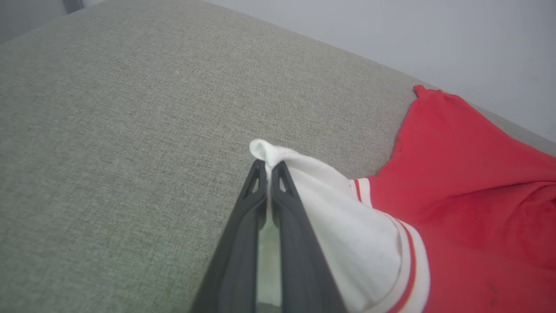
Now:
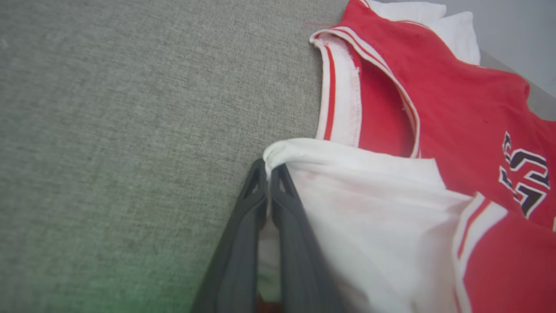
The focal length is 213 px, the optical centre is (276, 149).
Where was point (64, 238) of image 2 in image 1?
[204, 142]
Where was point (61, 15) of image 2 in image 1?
[198, 65]
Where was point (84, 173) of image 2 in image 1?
[212, 121]
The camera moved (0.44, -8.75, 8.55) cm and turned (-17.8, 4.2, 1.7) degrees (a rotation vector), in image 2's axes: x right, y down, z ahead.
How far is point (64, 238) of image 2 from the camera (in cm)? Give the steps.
In image 1: (204, 142)
Lens distortion: too large to triangulate
Depth ~ 7.2 cm
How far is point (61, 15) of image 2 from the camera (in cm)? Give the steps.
In image 1: (198, 65)
Lens distortion: too large to triangulate
Depth ~ 10.1 cm
